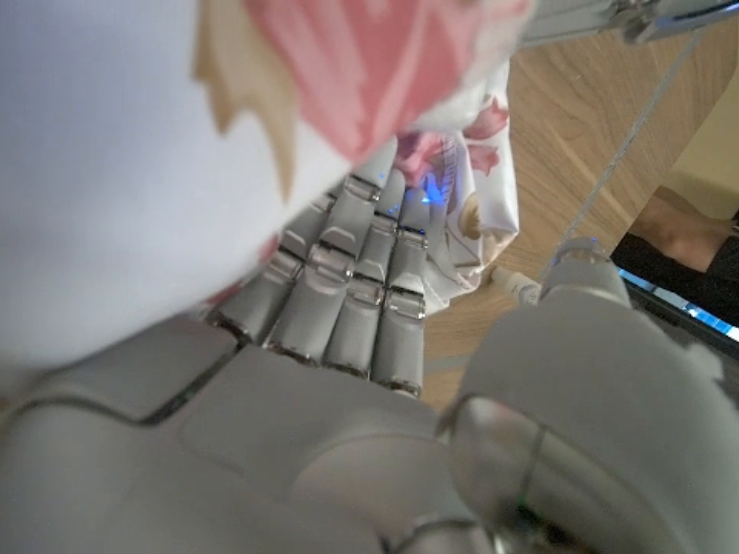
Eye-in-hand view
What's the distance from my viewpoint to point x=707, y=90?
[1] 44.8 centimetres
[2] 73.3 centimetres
[1]
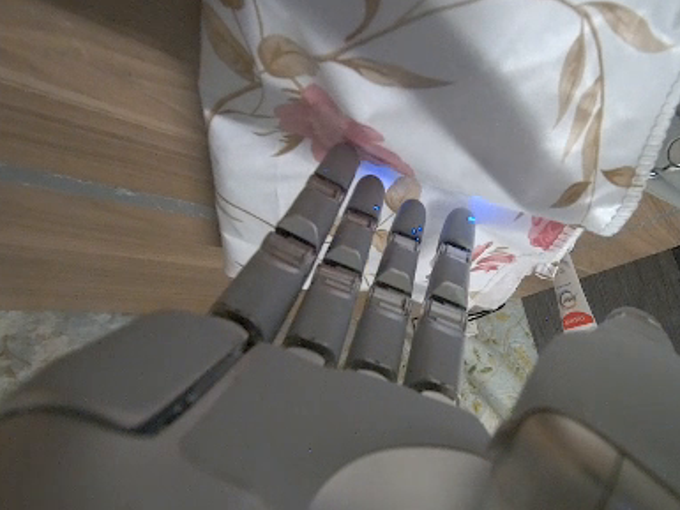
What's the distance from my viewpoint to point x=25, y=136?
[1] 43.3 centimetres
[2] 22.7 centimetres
[2]
